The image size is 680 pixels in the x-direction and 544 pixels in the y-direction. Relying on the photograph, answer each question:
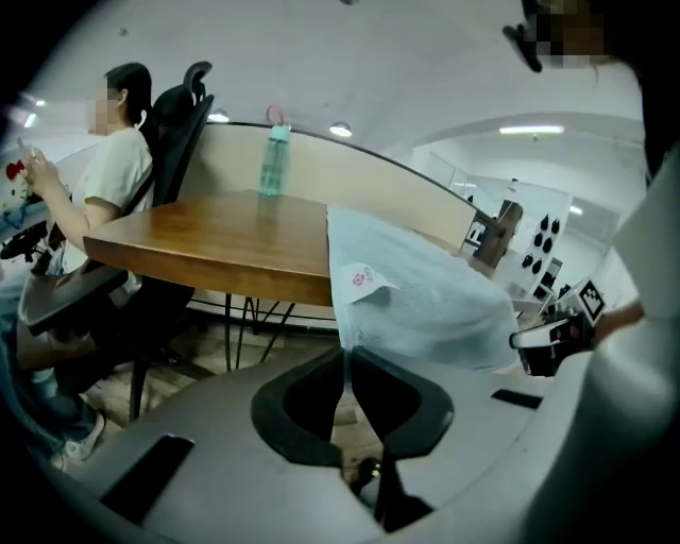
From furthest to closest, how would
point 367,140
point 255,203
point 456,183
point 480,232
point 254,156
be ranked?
point 367,140
point 456,183
point 480,232
point 254,156
point 255,203

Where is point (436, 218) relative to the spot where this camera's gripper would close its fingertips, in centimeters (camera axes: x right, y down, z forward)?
(47.8, -32.9, 63.2)

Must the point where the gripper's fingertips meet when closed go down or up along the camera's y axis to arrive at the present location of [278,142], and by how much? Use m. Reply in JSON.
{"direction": "up", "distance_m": 0.472}

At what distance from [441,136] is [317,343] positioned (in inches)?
121.21

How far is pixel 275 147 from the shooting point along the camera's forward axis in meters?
0.423

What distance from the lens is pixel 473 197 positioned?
2.755 m

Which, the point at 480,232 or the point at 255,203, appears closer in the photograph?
the point at 255,203

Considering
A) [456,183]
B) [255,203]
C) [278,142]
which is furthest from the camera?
[456,183]

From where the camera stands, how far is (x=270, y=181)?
48.1cm

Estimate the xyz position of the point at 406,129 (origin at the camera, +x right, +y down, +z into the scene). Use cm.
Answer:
(122.7, -274.9, 235.4)

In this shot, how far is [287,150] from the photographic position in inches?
19.97

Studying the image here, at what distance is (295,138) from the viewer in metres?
0.491

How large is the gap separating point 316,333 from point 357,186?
84.6cm

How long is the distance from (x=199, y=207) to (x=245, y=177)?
1.336 ft

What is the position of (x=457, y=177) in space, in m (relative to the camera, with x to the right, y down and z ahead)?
(2.630, -2.144, 2.894)

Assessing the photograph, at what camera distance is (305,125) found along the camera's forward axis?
3.522 meters

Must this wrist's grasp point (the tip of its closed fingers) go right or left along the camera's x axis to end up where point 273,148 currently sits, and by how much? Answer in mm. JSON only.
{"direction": "left", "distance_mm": 235}

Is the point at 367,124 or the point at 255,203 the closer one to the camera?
the point at 255,203

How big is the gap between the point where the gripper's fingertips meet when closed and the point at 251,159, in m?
0.709

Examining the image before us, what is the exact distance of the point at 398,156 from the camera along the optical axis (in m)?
2.842

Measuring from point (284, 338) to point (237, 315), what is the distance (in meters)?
0.329

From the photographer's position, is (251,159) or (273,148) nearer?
(273,148)

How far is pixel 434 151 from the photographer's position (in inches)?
101.86

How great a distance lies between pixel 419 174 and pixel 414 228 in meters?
0.263

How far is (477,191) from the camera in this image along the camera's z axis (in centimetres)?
264.1

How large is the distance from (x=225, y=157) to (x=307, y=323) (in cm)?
92.7

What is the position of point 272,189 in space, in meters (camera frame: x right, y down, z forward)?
(-0.246, -0.286, 0.497)
